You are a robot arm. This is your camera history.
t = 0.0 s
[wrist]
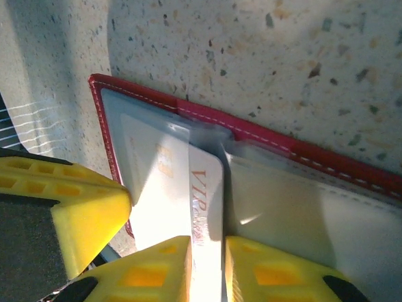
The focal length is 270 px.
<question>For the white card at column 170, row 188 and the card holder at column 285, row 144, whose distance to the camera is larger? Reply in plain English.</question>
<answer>The white card is the more distant one.</answer>
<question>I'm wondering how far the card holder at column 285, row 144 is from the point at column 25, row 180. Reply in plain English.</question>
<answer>Close to 0.104 m.</answer>
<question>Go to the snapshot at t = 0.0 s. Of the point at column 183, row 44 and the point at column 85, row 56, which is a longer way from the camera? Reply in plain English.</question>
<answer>The point at column 85, row 56 sits farther back.</answer>
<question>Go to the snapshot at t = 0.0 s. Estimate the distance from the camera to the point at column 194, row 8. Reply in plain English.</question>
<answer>About 0.073 m.</answer>
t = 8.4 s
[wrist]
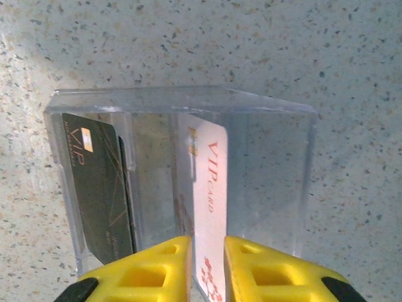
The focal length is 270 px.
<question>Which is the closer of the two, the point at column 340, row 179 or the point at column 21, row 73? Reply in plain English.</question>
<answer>The point at column 21, row 73 is nearer the lens.</answer>
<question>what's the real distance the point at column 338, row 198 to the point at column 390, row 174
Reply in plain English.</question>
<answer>About 0.037 m, straight-line.</answer>
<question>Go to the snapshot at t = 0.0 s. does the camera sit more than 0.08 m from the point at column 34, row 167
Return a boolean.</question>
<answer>true</answer>
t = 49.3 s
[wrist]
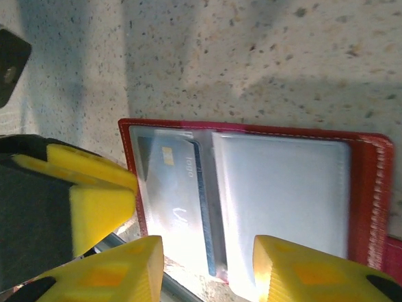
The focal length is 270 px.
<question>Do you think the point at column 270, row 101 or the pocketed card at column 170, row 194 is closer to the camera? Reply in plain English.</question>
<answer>That's the point at column 270, row 101.</answer>
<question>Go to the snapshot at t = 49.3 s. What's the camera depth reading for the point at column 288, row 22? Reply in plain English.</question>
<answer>Looks like 0.102 m.</answer>
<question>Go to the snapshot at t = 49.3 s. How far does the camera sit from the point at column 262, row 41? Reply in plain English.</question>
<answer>That's 0.111 m.</answer>
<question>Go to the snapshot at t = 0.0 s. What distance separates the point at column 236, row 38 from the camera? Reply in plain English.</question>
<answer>About 0.067 m.</answer>
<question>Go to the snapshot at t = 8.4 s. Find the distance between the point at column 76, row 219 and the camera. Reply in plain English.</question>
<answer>It's roughly 0.168 m from the lens.</answer>
